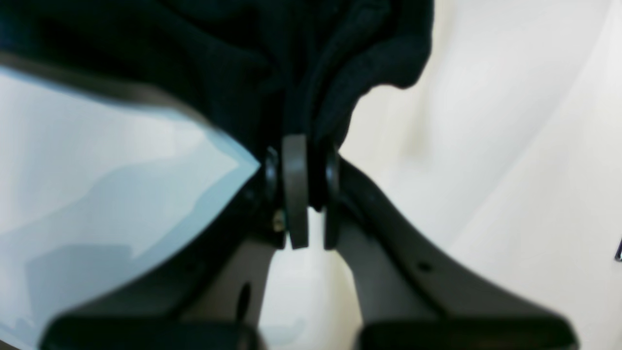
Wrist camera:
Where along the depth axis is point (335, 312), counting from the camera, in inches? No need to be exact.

I'd say 7 inches.

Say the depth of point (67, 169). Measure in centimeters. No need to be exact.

Point (67, 169) sits about 12 centimeters away.

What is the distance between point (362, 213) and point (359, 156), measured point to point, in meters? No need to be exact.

~0.09 meters

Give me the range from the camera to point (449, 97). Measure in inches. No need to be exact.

Roughly 6 inches.

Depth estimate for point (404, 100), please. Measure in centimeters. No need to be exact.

16 centimeters.

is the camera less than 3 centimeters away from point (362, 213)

No.

